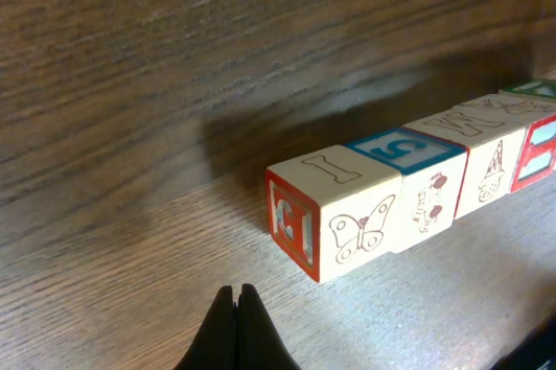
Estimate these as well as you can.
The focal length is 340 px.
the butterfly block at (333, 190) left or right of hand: right
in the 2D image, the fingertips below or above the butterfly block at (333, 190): below
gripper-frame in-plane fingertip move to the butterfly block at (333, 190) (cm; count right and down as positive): (2.7, -2.8)
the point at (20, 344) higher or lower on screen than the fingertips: lower
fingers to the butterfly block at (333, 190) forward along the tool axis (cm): 1.4
